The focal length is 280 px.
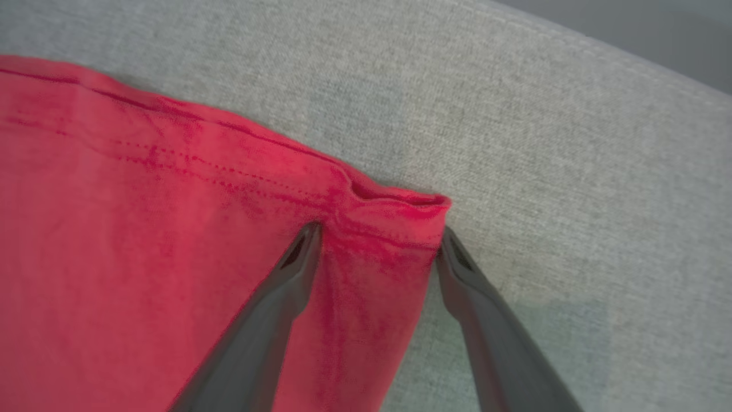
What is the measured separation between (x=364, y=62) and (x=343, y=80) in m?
0.011

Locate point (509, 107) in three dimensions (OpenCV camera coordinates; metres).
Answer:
(0.057, -0.038, 0.110)

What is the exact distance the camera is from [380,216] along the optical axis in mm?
102

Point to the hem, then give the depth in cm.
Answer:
(394,214), 10.2 cm

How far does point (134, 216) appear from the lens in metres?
0.110

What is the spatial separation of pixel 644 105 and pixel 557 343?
0.101 metres

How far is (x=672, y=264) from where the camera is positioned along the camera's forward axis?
0.106 meters

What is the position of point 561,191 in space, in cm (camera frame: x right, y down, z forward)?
(7.7, -0.5, 10.9)

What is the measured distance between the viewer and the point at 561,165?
10.9cm

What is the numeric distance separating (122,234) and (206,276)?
0.038 metres

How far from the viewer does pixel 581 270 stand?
0.354ft

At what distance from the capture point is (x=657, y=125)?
0.354 feet

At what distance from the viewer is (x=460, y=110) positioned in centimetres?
11.1

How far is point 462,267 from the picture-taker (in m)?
0.085

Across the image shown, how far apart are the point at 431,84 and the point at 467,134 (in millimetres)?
25
